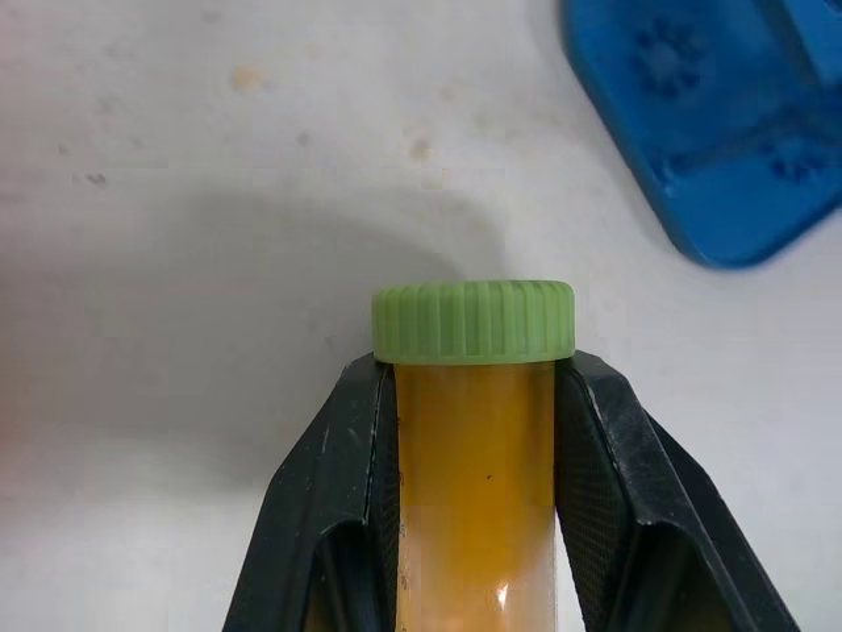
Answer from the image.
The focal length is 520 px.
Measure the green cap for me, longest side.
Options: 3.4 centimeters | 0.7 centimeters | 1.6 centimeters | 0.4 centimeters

3.4 centimeters

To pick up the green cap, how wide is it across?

1.3 centimeters.

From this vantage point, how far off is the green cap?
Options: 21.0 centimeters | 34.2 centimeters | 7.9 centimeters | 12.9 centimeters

7.9 centimeters

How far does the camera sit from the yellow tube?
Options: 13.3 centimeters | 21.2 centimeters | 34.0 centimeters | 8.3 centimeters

8.3 centimeters

